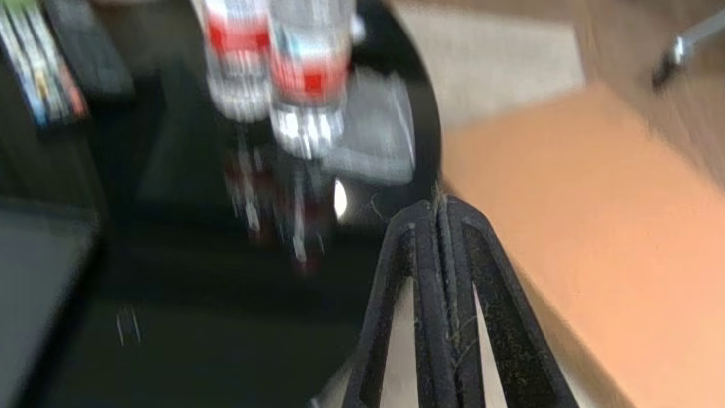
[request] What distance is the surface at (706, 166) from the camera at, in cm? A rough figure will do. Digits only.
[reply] 130
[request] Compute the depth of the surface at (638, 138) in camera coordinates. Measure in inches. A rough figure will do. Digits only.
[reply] 47
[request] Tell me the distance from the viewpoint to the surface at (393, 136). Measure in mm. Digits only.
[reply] 583
